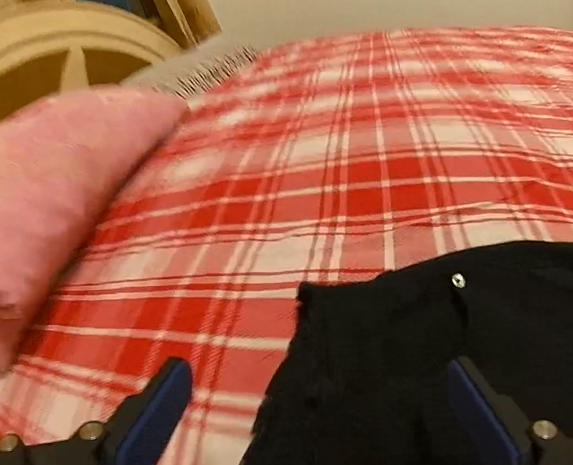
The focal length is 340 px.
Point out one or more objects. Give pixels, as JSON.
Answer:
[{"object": "pink folded blanket", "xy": [15, 213]}]

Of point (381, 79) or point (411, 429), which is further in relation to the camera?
point (381, 79)

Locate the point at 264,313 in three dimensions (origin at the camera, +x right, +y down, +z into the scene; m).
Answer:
(-0.015, 0.055, 0.225)

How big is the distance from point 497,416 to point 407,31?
3.964ft

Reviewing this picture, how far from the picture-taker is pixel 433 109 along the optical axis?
1.295 feet

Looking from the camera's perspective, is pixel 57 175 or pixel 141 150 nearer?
pixel 57 175

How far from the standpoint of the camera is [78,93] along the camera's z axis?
1.510 feet

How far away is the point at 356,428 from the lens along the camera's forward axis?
14.4cm

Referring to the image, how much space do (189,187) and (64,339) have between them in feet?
0.745

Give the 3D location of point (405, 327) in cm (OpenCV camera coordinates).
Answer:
(7.0, 5.5, 18.2)

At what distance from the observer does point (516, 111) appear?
14.10 inches

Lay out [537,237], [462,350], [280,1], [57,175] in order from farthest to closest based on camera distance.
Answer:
[280,1] → [57,175] → [537,237] → [462,350]

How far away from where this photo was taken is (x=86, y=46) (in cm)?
84.5

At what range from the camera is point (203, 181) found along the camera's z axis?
0.400m

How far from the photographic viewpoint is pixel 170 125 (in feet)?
1.938

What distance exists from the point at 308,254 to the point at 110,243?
10.06 inches

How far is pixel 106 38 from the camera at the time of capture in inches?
36.37

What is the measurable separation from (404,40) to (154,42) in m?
0.986
